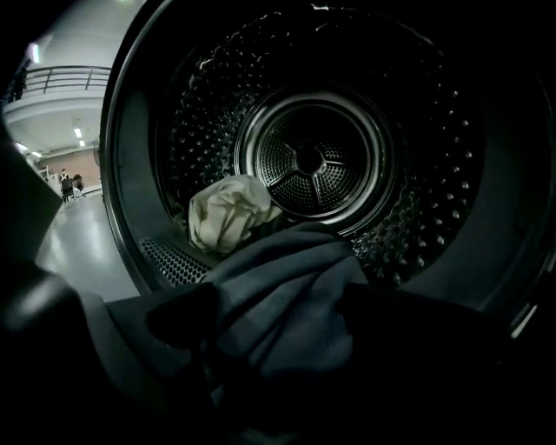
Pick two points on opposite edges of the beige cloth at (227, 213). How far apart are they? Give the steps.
Real size ≈ 12.2 cm
Edge pixels: (208, 187), (246, 240)
Apparent size = √((246 - 208)² + (240 - 187)²) = 65 px
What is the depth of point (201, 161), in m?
0.356
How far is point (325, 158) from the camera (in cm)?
42.0
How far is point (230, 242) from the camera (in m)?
0.224
